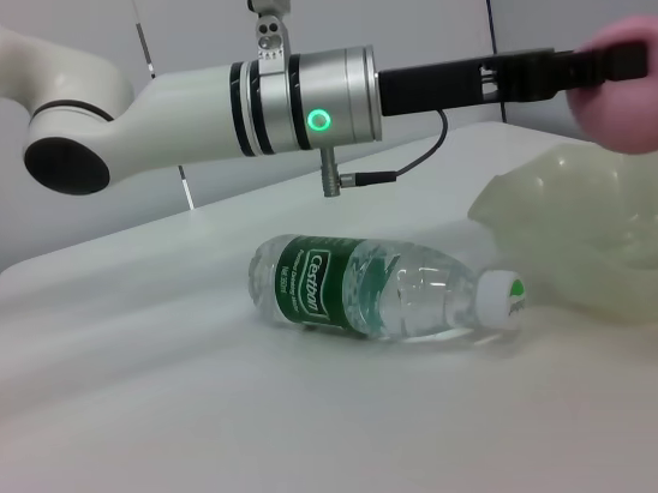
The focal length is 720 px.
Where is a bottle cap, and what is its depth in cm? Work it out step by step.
Position in the image: (500, 301)
Edges: (500, 270), (500, 329)
Apparent span = 329 - 270 = 59 px
True span ≈ 3.2 cm
Distance from the camera = focal length · true span / apparent span = 720 · 3.2 / 59 = 39.1 cm
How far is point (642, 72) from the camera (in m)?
0.364
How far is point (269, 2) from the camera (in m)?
0.403
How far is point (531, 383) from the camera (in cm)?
38.2
